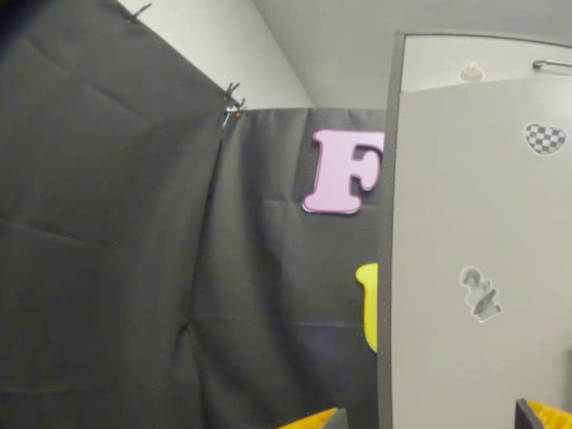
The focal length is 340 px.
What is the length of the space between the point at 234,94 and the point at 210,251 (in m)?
0.739

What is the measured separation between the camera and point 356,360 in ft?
2.600

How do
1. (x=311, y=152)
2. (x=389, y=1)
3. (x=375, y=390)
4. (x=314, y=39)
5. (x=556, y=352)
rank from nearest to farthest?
(x=556, y=352) < (x=375, y=390) < (x=311, y=152) < (x=389, y=1) < (x=314, y=39)

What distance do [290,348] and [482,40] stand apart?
92.1 centimetres

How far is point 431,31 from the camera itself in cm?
43.6

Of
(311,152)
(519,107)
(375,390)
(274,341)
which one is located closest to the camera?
(519,107)

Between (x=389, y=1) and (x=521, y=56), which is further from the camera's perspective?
(x=389, y=1)

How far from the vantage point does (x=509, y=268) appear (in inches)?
11.25

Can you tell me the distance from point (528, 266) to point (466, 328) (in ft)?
0.350

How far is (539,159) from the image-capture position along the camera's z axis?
29.9 centimetres

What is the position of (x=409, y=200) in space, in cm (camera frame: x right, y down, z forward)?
(14.2, -2.0, 36.3)

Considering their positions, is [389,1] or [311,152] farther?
[389,1]

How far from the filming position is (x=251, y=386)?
0.835 metres

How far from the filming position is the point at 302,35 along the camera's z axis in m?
2.102

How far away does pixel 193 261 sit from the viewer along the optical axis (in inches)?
39.74

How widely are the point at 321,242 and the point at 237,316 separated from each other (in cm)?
35.1

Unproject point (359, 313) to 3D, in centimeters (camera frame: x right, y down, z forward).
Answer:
(19.0, 30.6, 84.0)

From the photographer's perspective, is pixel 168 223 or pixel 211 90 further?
pixel 211 90

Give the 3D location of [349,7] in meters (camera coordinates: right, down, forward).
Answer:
(0.234, -1.553, 1.767)

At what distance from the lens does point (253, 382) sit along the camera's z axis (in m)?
0.838

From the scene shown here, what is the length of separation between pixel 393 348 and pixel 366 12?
2.252 meters

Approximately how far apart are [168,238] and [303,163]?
0.498 metres

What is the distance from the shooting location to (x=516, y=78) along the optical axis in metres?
0.342
